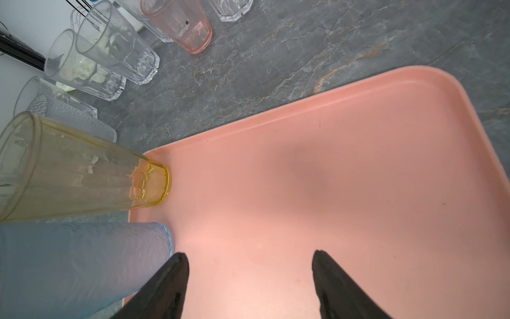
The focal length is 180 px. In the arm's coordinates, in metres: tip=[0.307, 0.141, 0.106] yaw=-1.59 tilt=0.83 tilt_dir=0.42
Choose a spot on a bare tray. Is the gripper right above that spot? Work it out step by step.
Bare tray: pixel (331, 179)
Spot straight below the gripper: (287, 236)
Offset right in the image ≈ 0.046 m
Offset up in the image ≈ 0.050 m
Image right, in the arm's axes = (cos(yaw), sin(yaw)) = (cos(-1.59), sin(-1.59)) = (-0.019, -1.000)
Image up, in the arm's axes = (-sin(yaw), cos(yaw)) = (1.000, -0.019)
Move = offset right · image right + offset up · image up = 0.046 · (-0.019, -1.000) + 0.050 · (1.000, -0.019) = (0.049, -0.047) m
New position = tip + move = (0.307, 0.141) + (0.049, -0.047) = (0.356, 0.094) m
Length of the move = √(0.049² + (-0.047)²) = 0.068 m
Lined up (within 0.02 m)? 0.068 ≥ 0.02, so no
